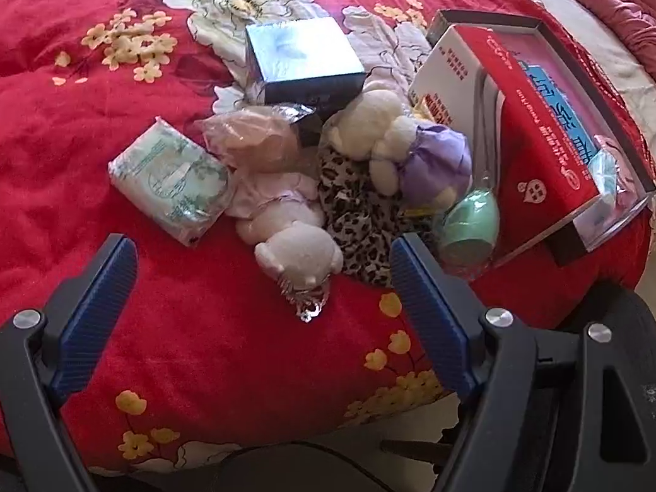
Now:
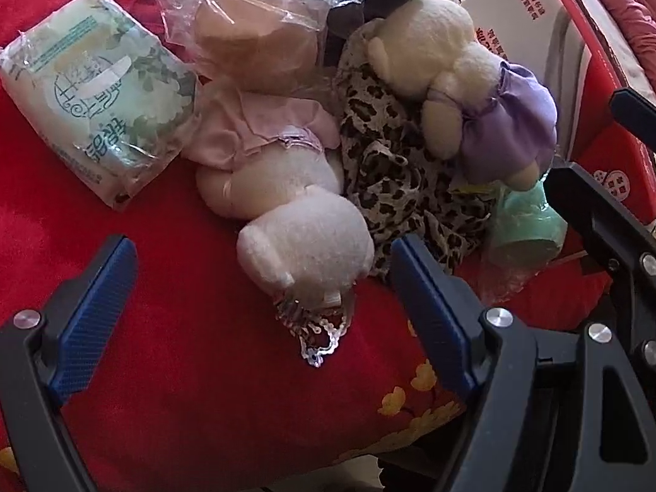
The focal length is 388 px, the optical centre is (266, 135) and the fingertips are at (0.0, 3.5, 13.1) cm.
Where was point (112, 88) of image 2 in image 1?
[181, 180]
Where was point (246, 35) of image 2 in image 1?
[249, 144]
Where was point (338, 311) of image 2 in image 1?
[320, 292]
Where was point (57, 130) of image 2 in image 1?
[153, 206]
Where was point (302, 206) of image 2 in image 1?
[288, 231]
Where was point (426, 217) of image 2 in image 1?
[382, 234]
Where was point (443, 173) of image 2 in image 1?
[395, 205]
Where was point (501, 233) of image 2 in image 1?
[442, 239]
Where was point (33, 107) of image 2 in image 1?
[137, 195]
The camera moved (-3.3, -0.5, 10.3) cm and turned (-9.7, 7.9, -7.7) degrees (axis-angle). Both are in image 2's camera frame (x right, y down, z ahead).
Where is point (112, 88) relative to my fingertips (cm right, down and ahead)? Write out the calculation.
In image 1: (181, 180)
Lens distortion: too large to triangulate
Depth: about 12.5 cm
Right of the camera: about -5.3 cm
Down from the camera: about -1.6 cm
Offset = (right, down, depth) - fingertips = (-5.3, -1.6, 12.5) - (0.0, 3.5, 13.1) = (-5.3, -5.1, -0.6) cm
Is that point where the fingertips would close? no
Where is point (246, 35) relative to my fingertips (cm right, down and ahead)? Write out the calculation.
In image 1: (249, 144)
Lens distortion: small
With the camera's turn undone = (249, 144) rotated by (9.7, -7.9, 7.7) degrees = (198, 72)
Shift in x = 198 - 246 = -48 px
Pixels from centre = 198 - 266 = -68 px
Depth = (focal length * move right - pixels from centre * move ahead) / shift = (388 * (-3.3) - (-68) * 10.3) / (-48) = (-1280.4 - (-700.4)) / (-48) = -580 / (-48) = 12.1 cm
Right of the camera = (x - centre x) * depth / focal length = (246 - 266) * 12.1 / 388 = -0.6 cm
Down from the camera = (y - centre y) * depth / focal length = (35 - 135) * 12.1 / 388 = -3.1 cm
Offset = (right, down, depth) - fingertips = (-0.6, -3.1, 12.1) - (0.0, 3.5, 13.1) = (-0.6, -6.6, -1.0) cm
Is that point where the fingertips would close? no
